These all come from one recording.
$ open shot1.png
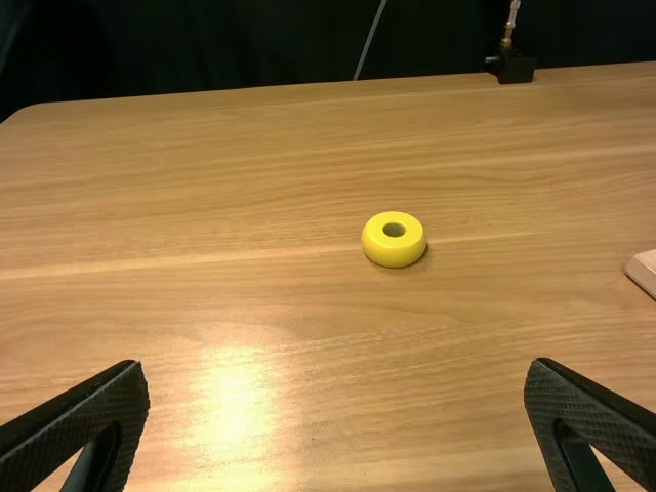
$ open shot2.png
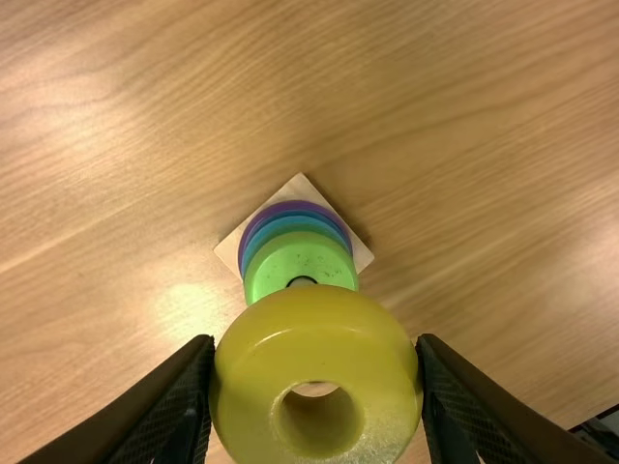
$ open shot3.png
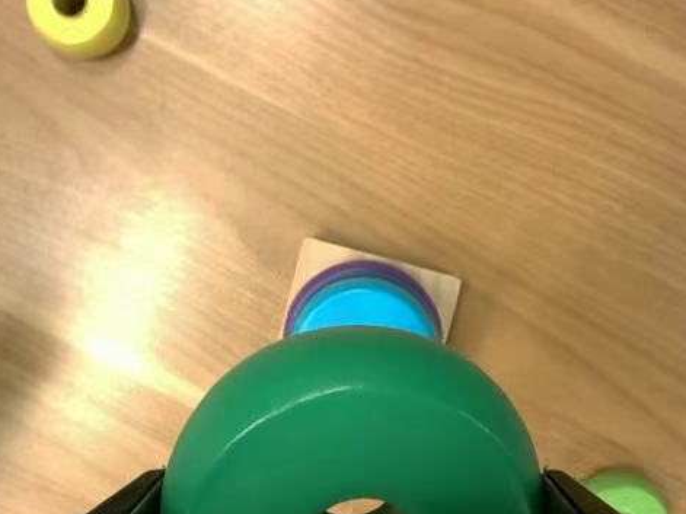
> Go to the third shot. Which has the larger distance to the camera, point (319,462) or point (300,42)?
point (300,42)
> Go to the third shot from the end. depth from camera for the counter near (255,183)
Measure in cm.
roughly 38.7 cm
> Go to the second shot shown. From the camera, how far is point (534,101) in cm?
roughly 29.3 cm
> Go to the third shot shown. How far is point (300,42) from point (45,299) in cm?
roughly 19.6 cm
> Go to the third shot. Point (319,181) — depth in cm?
roughly 30.6 cm
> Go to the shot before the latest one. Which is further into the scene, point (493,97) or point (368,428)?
point (493,97)
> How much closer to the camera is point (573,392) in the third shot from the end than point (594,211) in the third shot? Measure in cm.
23.4 cm
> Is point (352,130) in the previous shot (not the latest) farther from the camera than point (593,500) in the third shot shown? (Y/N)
Y
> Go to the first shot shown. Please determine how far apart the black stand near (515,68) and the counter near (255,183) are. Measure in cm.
roughly 39.3 cm
